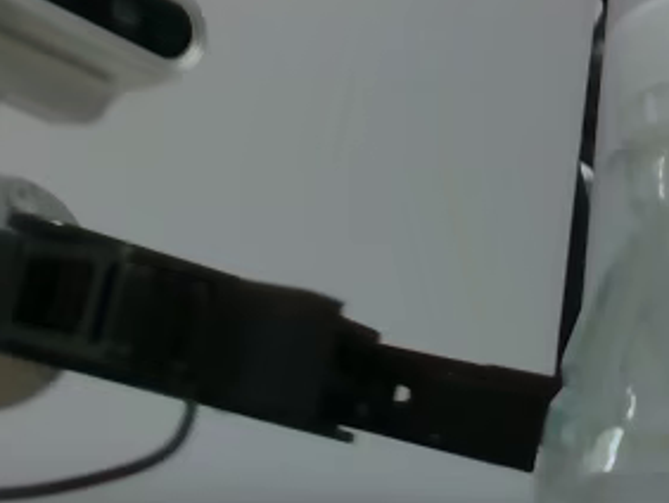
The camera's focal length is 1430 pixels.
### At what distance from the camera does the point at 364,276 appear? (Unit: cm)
82.7 cm

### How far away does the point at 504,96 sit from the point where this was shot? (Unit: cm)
83.0 cm

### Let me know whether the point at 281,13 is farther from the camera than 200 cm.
Nope

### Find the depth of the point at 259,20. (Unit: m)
0.784 m

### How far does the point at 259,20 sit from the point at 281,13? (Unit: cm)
1.3 cm

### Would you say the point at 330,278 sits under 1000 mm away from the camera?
Yep

